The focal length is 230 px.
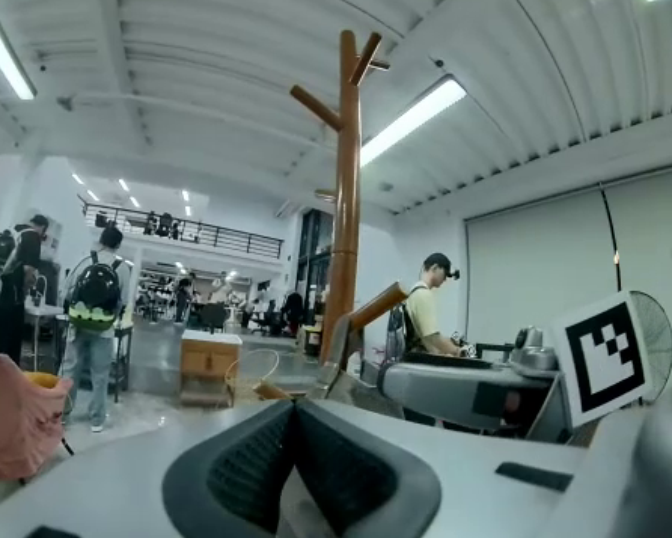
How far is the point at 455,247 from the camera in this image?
3.123 meters

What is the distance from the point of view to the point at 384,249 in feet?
14.054

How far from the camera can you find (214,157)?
2.616 m

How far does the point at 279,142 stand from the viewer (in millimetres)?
2430

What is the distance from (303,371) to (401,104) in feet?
12.333

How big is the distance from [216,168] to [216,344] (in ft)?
7.404

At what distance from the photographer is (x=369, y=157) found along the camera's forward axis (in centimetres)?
210.5

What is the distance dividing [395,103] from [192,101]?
6.349ft

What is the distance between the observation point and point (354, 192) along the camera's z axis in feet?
0.977

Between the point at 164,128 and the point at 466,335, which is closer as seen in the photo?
the point at 164,128

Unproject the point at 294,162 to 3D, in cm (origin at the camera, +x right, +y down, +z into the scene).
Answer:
(-50.2, -140.4, 281.2)

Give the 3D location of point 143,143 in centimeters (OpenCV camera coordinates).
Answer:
(-226.4, -162.3, 202.0)

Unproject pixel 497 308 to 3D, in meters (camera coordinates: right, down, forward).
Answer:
(2.101, 0.462, 2.694)

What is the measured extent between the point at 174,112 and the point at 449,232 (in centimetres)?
375.0

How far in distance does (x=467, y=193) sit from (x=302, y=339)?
427.2 centimetres

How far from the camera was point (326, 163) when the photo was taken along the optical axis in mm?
2815

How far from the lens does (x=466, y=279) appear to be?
305.0 cm

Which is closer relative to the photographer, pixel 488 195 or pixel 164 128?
pixel 164 128

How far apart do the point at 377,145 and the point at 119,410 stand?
3516 mm

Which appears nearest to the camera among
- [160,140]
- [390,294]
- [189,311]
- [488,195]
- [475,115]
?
[390,294]

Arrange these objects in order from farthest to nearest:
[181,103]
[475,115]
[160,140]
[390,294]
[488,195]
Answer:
[488,195], [160,140], [475,115], [181,103], [390,294]

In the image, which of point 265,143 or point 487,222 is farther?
point 487,222

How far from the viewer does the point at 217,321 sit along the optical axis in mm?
3693
